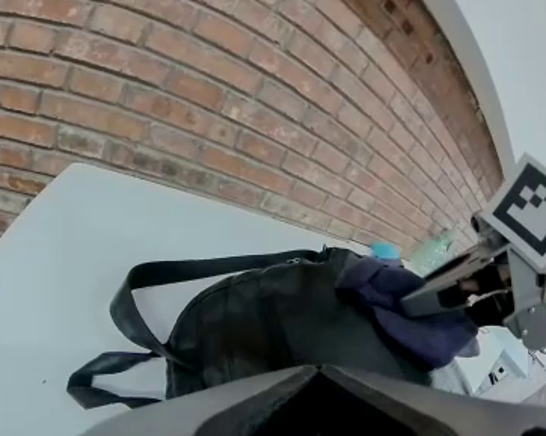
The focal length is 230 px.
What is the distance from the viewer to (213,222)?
47.4cm

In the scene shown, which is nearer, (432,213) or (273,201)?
(273,201)

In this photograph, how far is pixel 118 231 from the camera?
32.3cm

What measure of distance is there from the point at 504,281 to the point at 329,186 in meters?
0.540

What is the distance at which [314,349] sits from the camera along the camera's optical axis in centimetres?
19.5

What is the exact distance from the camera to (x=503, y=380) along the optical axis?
0.617 m

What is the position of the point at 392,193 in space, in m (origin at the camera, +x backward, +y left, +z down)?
(-0.736, -0.415, -0.097)

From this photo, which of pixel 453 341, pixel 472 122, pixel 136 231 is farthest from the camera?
pixel 472 122

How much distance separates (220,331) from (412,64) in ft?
2.457

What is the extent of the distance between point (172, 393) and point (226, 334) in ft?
0.240

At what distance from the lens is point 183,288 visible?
28.7 centimetres

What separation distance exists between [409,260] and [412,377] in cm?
99.4

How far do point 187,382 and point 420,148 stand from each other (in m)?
0.843

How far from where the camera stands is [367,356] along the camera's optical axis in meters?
0.182

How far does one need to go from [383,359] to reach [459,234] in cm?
129.5

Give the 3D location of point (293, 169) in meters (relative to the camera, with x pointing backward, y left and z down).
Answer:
(-0.590, -0.050, -0.125)

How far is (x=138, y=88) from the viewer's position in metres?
0.406

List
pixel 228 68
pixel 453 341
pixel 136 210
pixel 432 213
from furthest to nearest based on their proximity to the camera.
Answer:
1. pixel 432 213
2. pixel 228 68
3. pixel 136 210
4. pixel 453 341

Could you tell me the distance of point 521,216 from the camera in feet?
0.352

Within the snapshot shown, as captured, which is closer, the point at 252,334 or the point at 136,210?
the point at 252,334

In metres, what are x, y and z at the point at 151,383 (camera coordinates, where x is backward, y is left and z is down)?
(-0.163, 0.115, 0.140)

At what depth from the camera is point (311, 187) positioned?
633 mm

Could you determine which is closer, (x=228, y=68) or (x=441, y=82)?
(x=228, y=68)
